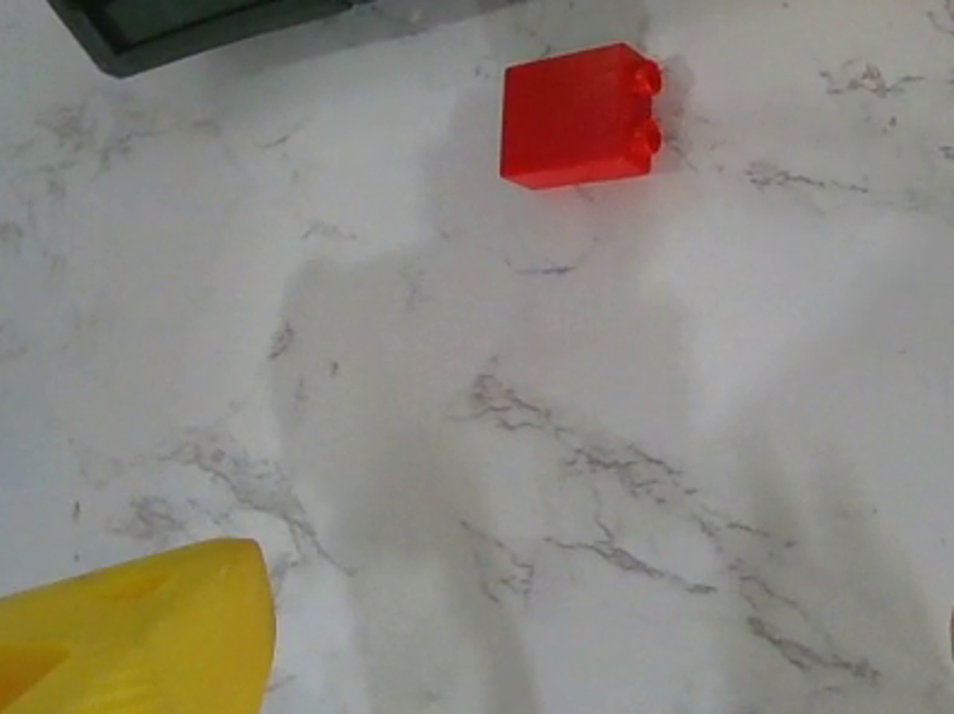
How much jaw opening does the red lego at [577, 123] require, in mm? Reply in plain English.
For the red lego at [577, 123], the width is 41 mm.
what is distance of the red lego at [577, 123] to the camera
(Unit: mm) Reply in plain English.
From where the picture was taken, the red lego at [577, 123] is about 244 mm away.
